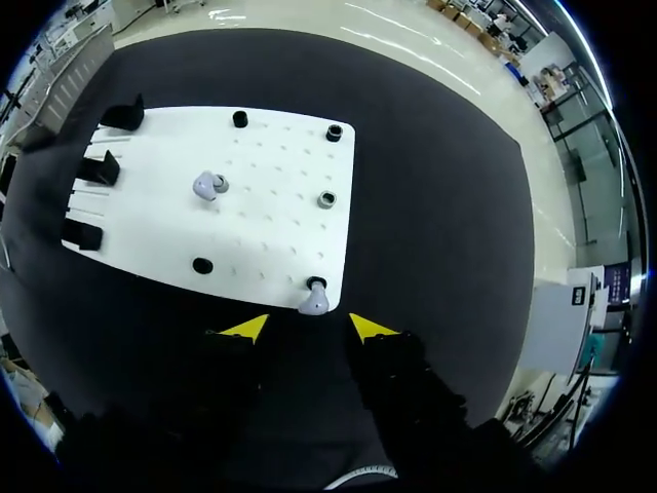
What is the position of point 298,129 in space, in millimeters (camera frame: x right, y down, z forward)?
(-16, -94, 169)

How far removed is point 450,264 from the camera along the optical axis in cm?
18.2

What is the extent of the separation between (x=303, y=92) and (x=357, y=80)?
71 mm

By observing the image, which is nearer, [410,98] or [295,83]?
[295,83]

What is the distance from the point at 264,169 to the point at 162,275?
0.115m

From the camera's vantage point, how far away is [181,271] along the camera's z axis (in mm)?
138

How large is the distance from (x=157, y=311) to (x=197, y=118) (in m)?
0.170

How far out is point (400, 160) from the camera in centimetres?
18.7

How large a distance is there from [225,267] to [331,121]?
5.99 inches

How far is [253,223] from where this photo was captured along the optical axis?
0.500 feet

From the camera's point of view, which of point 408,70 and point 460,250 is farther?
point 408,70

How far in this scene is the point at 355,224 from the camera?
169 mm

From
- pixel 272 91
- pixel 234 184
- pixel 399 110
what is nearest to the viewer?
pixel 234 184

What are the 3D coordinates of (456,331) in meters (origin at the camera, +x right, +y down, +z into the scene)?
(0.144, 0.094, 0.175)

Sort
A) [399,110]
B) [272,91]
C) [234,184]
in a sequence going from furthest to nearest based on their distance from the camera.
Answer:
[399,110] > [272,91] > [234,184]

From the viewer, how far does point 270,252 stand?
0.152 meters

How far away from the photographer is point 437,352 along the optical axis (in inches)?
6.63

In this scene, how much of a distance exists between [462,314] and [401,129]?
20.3 cm

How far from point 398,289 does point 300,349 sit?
3.66 inches

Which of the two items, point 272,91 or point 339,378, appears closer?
point 339,378

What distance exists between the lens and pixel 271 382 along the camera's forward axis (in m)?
0.140

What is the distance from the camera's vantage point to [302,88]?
0.180 m

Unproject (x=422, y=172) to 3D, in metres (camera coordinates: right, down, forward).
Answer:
(0.105, -0.068, 0.190)
